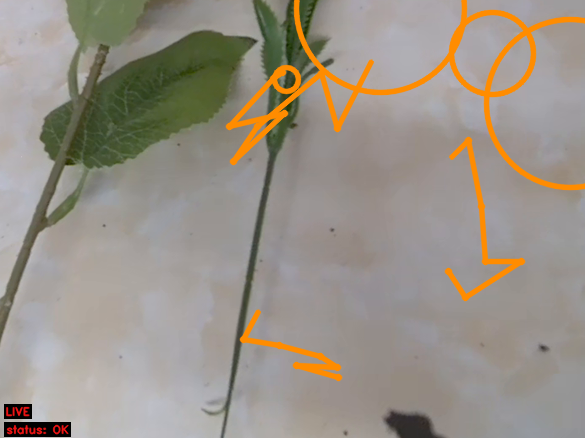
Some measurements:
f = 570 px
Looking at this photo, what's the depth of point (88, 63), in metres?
0.232m

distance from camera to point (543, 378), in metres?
0.208m

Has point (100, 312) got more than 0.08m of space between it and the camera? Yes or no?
yes

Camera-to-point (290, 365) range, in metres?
0.205m

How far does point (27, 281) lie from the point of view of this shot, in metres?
0.208m

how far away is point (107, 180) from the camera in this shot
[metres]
0.219m

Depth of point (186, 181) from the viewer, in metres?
0.220m

